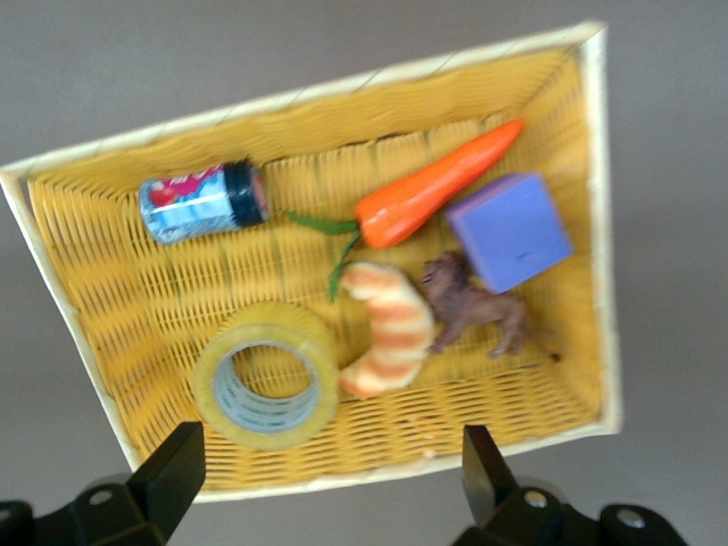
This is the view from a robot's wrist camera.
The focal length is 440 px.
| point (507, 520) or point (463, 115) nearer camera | point (507, 520) |
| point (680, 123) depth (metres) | 0.34 |
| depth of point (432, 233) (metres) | 0.35 |
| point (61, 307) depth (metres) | 0.31 |
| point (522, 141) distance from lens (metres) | 0.33 |
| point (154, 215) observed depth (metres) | 0.30 |
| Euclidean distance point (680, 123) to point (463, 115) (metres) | 0.18 |
